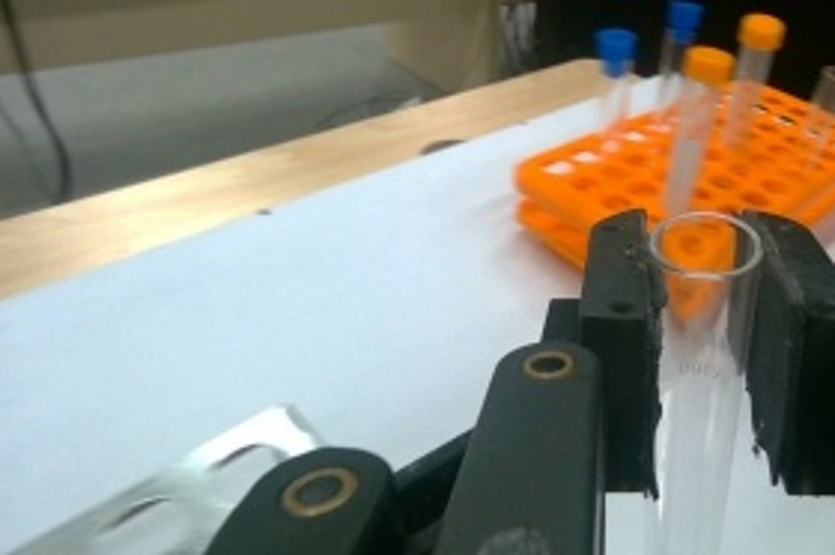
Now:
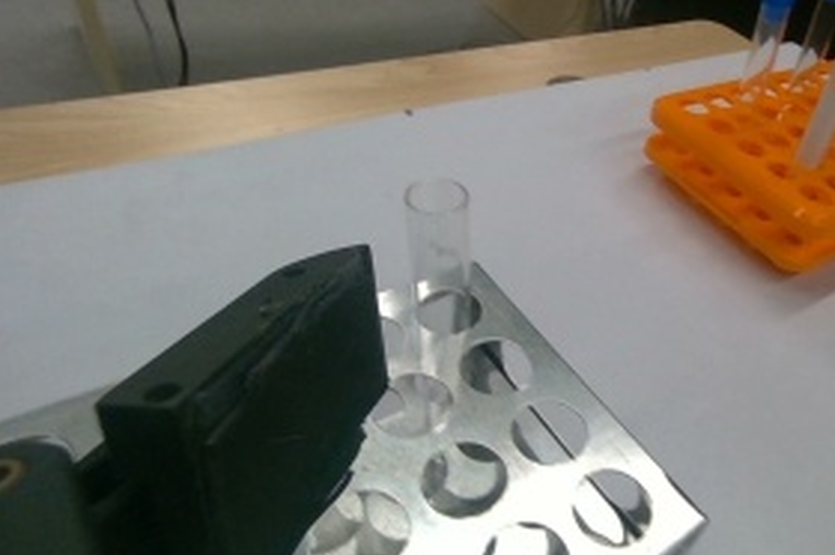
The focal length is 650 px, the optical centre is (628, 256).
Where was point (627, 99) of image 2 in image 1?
[502, 159]
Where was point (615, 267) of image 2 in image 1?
[491, 348]
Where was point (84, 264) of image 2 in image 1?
out of view
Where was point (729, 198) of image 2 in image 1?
hidden
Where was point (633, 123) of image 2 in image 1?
[509, 184]
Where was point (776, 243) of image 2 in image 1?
hidden
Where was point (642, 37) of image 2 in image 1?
[521, 86]
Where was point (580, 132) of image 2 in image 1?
[451, 204]
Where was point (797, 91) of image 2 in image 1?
[665, 130]
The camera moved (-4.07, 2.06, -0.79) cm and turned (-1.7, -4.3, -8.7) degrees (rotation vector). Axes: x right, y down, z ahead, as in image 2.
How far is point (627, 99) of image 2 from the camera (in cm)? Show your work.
Same point in image 1: (502, 159)
Lens distortion: small
With the camera's turn undone = (502, 159) rotated by (1.7, 4.3, 8.7) degrees = (569, 126)
Disparity in x = 569 - 627 = -58 px
Pixels from centre = 569 - 628 = -59 px
Depth = (focal length * move right - pixels from centre * move ahead) / disparity = (650 * (-4.07) - (-59) * (-0.79)) / (-58) = (-2645.5 - 46.61) / (-58) = -2692.11 / (-58) = 46.4 cm
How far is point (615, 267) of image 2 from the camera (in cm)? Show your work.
Same point in image 1: (491, 348)
Lens distortion: small
With the camera's turn undone = (491, 348) rotated by (1.7, 4.3, 8.7) degrees = (531, 310)
Disparity in x = 531 - 615 = -84 px
Pixels from centre = 531 - 628 = -97 px
Depth = (focal length * move right - pixels from centre * move ahead) / disparity = (650 * (-4.07) - (-97) * (-0.79)) / (-84) = (-2645.5 - 76.63) / (-84) = -2722.13 / (-84) = 32.4 cm
